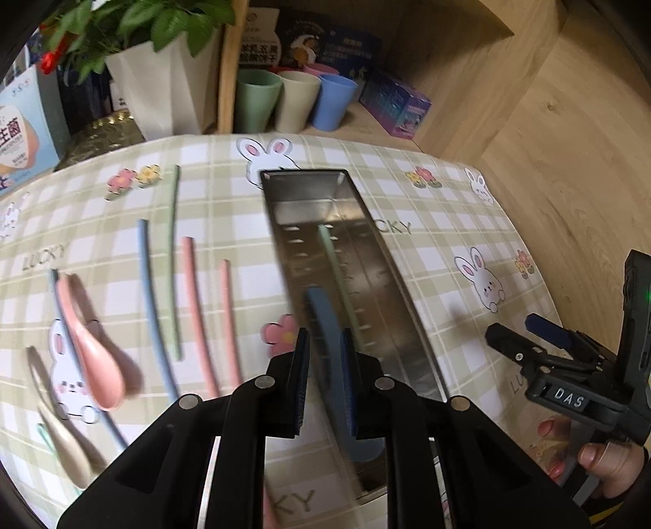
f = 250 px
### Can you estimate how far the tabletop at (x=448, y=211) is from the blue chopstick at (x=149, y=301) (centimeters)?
Approx. 40.2 centimeters

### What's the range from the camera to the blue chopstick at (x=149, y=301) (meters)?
Approx. 0.172 meters

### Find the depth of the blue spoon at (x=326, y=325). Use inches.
Approx. 7.3 inches

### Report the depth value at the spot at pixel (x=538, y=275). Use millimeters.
Approx. 359 millimeters

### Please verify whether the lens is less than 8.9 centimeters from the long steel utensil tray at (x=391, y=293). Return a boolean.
False

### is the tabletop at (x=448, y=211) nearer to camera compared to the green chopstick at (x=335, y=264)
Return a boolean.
False

